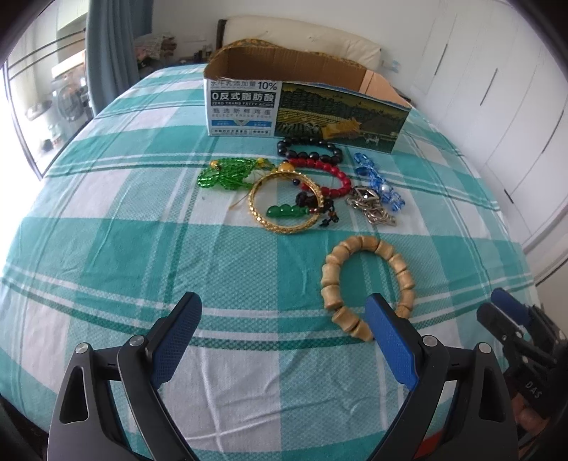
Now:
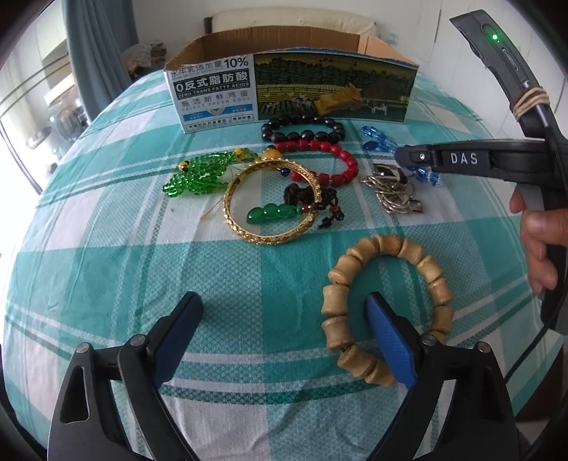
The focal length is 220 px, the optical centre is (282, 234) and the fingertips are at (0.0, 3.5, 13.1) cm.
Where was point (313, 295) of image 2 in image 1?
[314, 271]
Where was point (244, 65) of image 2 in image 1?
[273, 89]
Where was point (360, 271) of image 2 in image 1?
[348, 257]
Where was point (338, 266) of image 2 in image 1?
[334, 252]
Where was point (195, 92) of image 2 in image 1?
[227, 103]
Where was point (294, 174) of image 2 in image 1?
[303, 184]
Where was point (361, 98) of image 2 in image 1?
[359, 130]
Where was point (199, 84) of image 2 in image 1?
[232, 97]
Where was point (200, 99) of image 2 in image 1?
[230, 109]
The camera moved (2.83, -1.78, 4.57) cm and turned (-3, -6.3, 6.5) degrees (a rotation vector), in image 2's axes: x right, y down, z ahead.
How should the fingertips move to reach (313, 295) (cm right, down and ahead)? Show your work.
Same point in image 1: (314, 271)
Lens distortion: small
Without the rotation = (314, 271) rotated by (3, 6.3, -6.5) degrees = (342, 255)
Shift in y = 255 − 295 = -40 px
Pixels from centre = 255 − 234 = 21 px
Depth = (focal length × move down − pixels from centre × move ahead) / shift = (220 × (-1.78) − 21 × 4.57) / (-40) = (-391.6 − 95.97) / (-40) = -487.57 / (-40) = 12.2 cm
Right of the camera = (x − centre x) × depth / focal length = (313 − 282) × 12.2 / 220 = 1.7 cm
Down from the camera = (y − centre y) × depth / focal length = (295 − 234) × 12.2 / 220 = 3.4 cm
Offset = (right, down, depth) − fingertips = (1.7, 3.4, 12.2) − (0.0, 3.5, 13.1) = (1.7, -0.1, -0.9) cm
Between the fingers? yes
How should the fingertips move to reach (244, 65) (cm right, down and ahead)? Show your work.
Same point in image 1: (273, 89)
Lens distortion: too large to triangulate
Estimated depth ≈ 15.7 cm
Right of the camera ≈ -3.5 cm
Down from the camera ≈ -15.8 cm
Offset = (right, down, depth) − fingertips = (-3.5, -15.8, 15.7) − (0.0, 3.5, 13.1) = (-3.5, -19.3, 2.6) cm
Between the fingers? no
